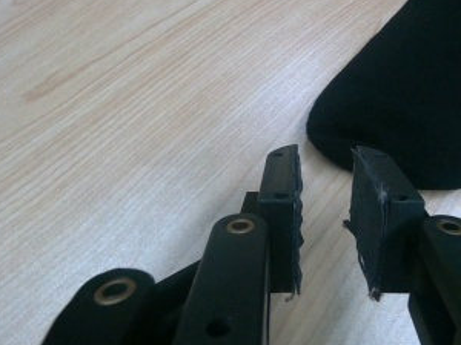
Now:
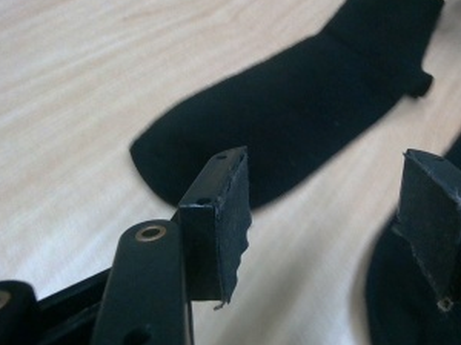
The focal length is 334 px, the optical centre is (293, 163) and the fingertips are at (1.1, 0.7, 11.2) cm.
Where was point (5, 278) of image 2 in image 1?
[130, 265]
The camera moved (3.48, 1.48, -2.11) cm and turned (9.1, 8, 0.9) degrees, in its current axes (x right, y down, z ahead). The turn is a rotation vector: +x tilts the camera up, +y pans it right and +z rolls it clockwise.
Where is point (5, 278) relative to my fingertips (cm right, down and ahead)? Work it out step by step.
In image 1: (130, 265)
Lens distortion: small
Without the rotation = (130, 265) rotated by (-9.1, -8, -0.9) degrees = (56, 342)
Disparity in y = 342 - 278 = 64 px
Pixels from centre = 342 - 163 = 179 px
Depth = (focal length × move down - pixels from centre × move ahead) / disparity = (334 × 1.48 - 179 × (-2.11)) / 64 = (494.32 - (-377.69)) / 64 = 872.01 / 64 = 13.6 cm
Right of the camera ≈ -11.9 cm
Down from the camera ≈ 4.7 cm
From the fingertips = (right, down, depth) - fingertips = (-11.9, 4.7, 13.6) - (1.1, 0.7, 11.2) = (-13.0, 4.0, 2.4) cm
Is that point where the fingertips would close? no
